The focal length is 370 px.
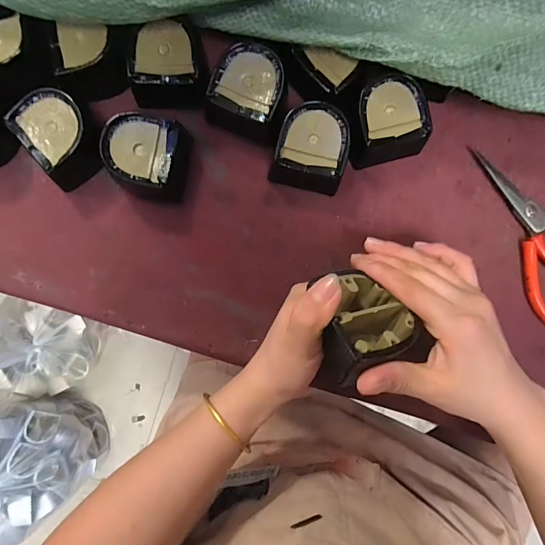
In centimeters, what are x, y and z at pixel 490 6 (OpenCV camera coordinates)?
(15.9, -19.4, 27.1)

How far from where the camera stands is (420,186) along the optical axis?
33.8 centimetres

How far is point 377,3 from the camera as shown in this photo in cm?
28.2

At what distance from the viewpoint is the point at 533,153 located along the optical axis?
0.339 meters

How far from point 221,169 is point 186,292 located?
4.49 inches

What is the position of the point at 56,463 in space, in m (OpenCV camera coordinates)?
(-0.481, 0.425, 0.821)

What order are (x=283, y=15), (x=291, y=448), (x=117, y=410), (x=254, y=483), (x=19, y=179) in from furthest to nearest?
(x=117, y=410) → (x=291, y=448) → (x=254, y=483) → (x=19, y=179) → (x=283, y=15)

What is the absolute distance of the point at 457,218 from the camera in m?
0.339

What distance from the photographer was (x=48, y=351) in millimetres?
867

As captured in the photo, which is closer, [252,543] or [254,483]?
[252,543]

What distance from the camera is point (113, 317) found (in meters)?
0.322

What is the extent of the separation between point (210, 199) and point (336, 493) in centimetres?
30.3

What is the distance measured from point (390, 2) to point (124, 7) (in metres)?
0.193

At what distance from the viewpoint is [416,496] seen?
0.405 metres

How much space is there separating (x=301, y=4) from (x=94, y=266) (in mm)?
270

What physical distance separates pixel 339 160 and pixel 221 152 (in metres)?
0.105

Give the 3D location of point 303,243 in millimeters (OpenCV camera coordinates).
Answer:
(28, -26, 333)

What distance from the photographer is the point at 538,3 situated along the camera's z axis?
0.265 metres

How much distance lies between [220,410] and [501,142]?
339 mm

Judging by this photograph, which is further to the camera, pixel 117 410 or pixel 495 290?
pixel 117 410

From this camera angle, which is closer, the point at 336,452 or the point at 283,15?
the point at 283,15

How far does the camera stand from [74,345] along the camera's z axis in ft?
2.925

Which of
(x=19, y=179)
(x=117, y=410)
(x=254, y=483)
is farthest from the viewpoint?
(x=117, y=410)
